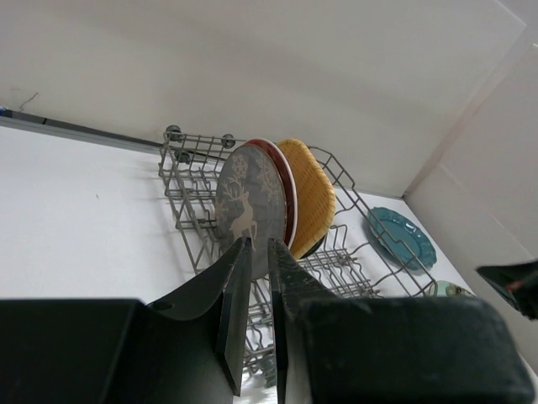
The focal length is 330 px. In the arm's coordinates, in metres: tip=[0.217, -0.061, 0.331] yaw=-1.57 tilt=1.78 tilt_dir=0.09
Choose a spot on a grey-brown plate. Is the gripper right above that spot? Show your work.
Grey-brown plate: at (248, 206)
Where the gripper would land: below the image
Offset right in the image ≈ 0.054 m
Offset up in the image ≈ 0.286 m
Image right, in the arm's axes = (cos(yaw), sin(yaw)) = (cos(-1.57), sin(-1.57)) = (0.001, -1.000)
Image up, in the arm's axes = (-sin(yaw), cos(yaw)) = (1.000, 0.001)
Move = offset right × image right + offset up × image up = 0.054 × (0.001, -1.000) + 0.286 × (1.000, 0.001) = (0.286, -0.054) m
Goal = tip + move = (0.217, -0.061) + (0.286, -0.054) = (0.503, -0.115) m
Distance to move = √(0.286² + (-0.054)²) = 0.291 m
Lined up (within 0.02 m)? 0.291 ≥ 0.02, so no
